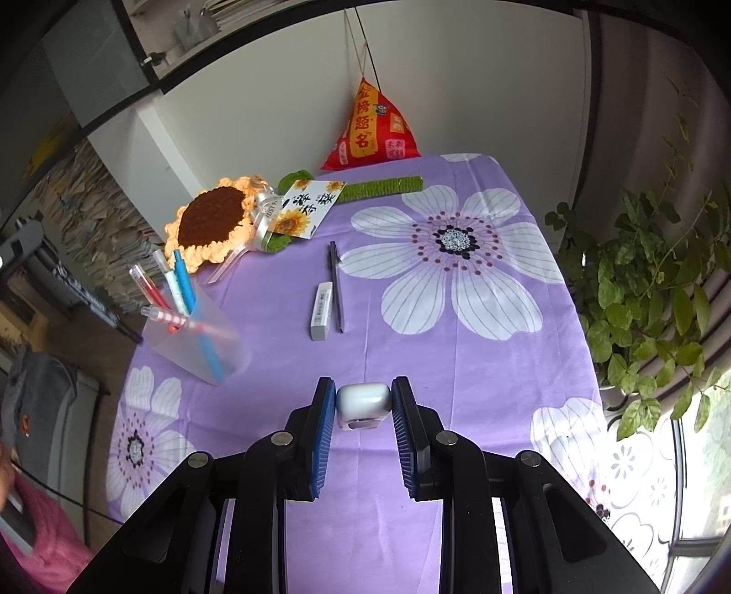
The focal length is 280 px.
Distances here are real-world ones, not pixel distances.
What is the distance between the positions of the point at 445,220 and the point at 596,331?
35.8 centimetres

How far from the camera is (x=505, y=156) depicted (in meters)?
0.57

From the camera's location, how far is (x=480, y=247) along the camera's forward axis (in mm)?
287

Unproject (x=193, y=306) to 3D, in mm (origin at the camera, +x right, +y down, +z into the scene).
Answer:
(-152, -5, 221)

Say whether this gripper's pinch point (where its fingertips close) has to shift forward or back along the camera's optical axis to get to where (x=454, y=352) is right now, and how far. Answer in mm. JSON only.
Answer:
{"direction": "forward", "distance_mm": 102}

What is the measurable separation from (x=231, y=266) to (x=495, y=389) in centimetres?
34.8

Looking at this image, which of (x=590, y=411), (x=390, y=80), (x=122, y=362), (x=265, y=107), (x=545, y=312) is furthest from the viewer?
(x=122, y=362)

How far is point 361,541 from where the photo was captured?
16.1 centimetres

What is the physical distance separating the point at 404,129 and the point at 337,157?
0.482 feet

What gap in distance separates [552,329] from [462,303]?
0.299ft

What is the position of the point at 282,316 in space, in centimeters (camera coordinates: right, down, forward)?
(-8.8, 0.4, 29.9)

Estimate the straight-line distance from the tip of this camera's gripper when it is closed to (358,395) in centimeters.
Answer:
1.6

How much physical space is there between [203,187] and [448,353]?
78.9cm

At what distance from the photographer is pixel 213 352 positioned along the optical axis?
242mm

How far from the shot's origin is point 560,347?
0.20 meters

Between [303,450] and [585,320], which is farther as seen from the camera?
[585,320]

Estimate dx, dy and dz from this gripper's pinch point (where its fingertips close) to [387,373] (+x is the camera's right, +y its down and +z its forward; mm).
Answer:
(20, 16, 106)

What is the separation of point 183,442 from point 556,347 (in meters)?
0.38

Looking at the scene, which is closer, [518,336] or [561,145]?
[518,336]

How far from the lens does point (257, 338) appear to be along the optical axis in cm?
29.1

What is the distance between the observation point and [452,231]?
12.04 inches

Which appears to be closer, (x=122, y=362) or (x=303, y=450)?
(x=303, y=450)

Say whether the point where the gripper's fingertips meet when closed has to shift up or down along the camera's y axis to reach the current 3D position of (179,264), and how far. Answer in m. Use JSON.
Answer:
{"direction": "up", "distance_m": 0.078}

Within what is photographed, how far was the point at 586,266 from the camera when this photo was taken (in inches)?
15.96

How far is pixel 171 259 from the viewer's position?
355 millimetres

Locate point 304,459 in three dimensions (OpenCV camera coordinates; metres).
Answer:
(-0.017, 0.042, 0.072)

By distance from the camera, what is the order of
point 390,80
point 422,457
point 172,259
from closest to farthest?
point 422,457 < point 172,259 < point 390,80
